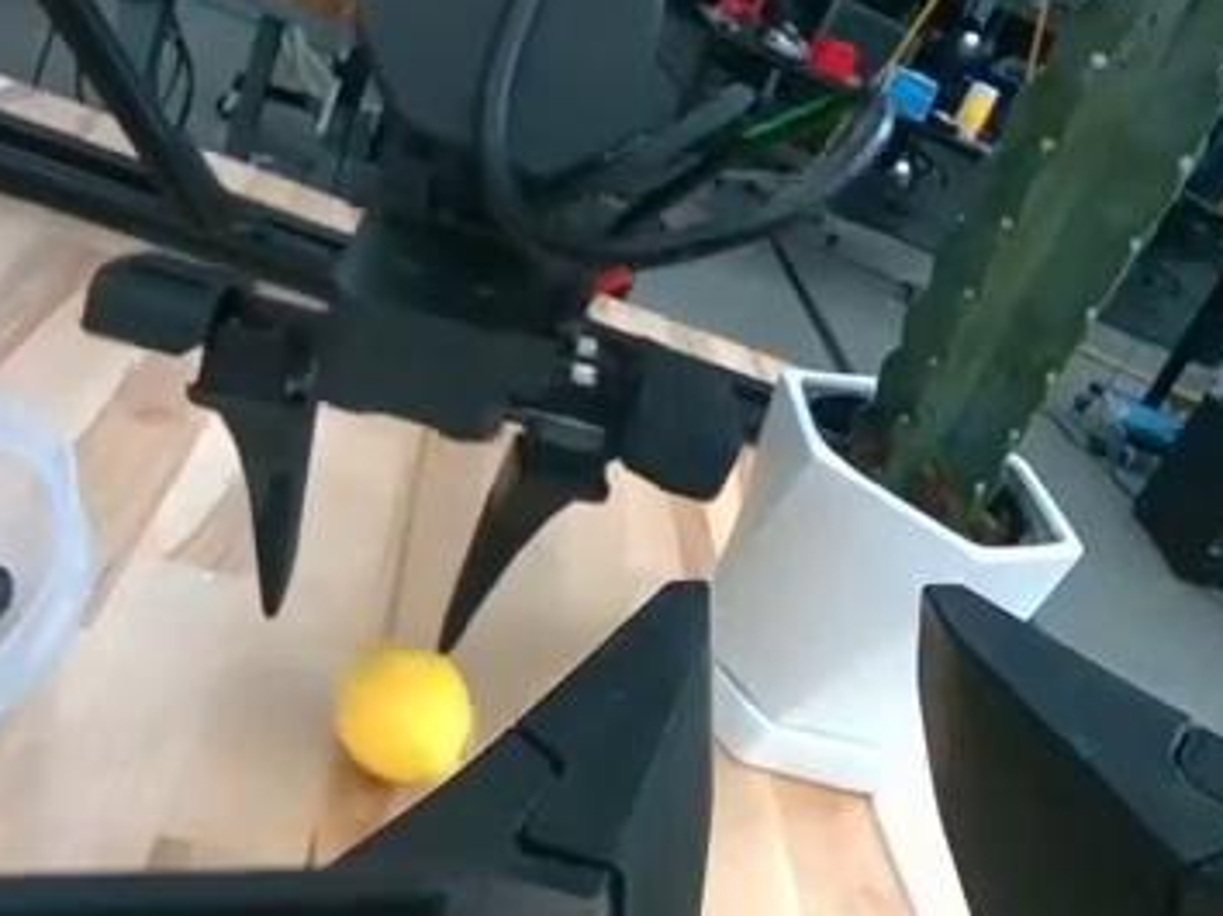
Which side edge, left or right, would the yellow lemon leave the frame through if it took the longest horizontal path out? -> Right
Would turning the camera to the left make the white pot at (830, 606) drift toward the edge of the frame? -> Yes
